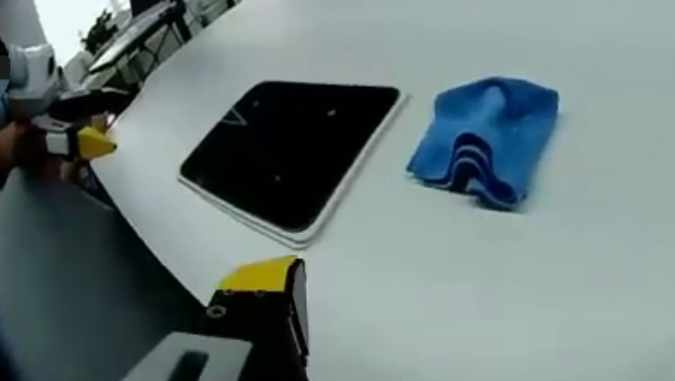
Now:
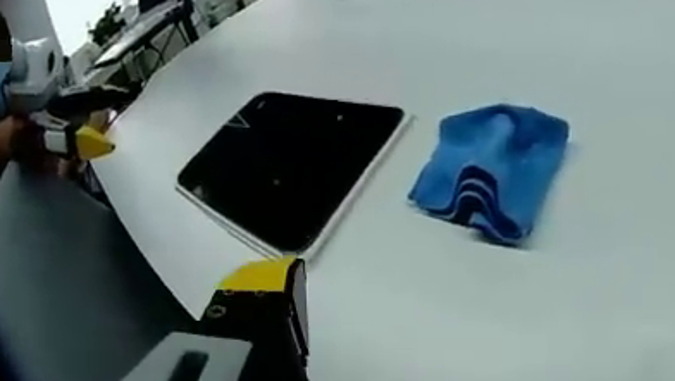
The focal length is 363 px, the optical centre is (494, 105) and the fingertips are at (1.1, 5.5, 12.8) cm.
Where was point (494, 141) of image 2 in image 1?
[487, 112]
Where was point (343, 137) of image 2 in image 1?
[340, 119]
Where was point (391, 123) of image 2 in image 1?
[387, 103]
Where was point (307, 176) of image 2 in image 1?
[307, 159]
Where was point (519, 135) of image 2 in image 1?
[511, 105]
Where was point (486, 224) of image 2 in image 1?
[482, 190]
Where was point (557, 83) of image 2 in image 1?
[547, 58]
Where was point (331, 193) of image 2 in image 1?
[330, 174]
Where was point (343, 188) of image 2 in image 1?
[342, 167]
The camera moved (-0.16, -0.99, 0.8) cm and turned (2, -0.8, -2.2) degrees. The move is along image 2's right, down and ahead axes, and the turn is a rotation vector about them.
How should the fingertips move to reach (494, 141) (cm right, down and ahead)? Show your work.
Same point in image 1: (487, 112)
Lens distortion: small
Without the rotation = (487, 112) rotated by (-2, 0.8, 2.2) degrees = (492, 125)
Disparity in y = 125 - 141 = -16 px
Pixels from centre = 125 - 105 = 20 px
Depth = (focal length * move down - pixels from centre * move ahead) / disparity = (363 * (-0.99) - 20 * 0.8) / (-16) = (-359.37 - 16) / (-16) = -375.37 / (-16) = 23.5 cm
Right of the camera = (x - centre x) * depth / focal length = (494 - 494) * 23.5 / 363 = 0.0 cm
Down from the camera = (y - centre y) * depth / focal length = (141 - 105) * 23.5 / 363 = 2.3 cm
From the fingertips = (right, down, depth) - fingertips = (0.0, 2.3, 23.5) - (1.1, 5.5, 12.8) = (-1.1, -3.2, 10.7) cm
Would closing now pinch that exact spot? no
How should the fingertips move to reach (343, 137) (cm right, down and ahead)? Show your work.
Same point in image 1: (340, 119)
Lens distortion: too large to triangulate
Depth by eye ~ 28.7 cm
Right of the camera ~ -12.8 cm
Down from the camera ~ 2.6 cm
From the fingertips = (right, down, depth) - fingertips = (-12.8, 2.6, 28.7) - (1.1, 5.5, 12.8) = (-13.9, -2.9, 15.9) cm
Would closing now pinch that exact spot? no
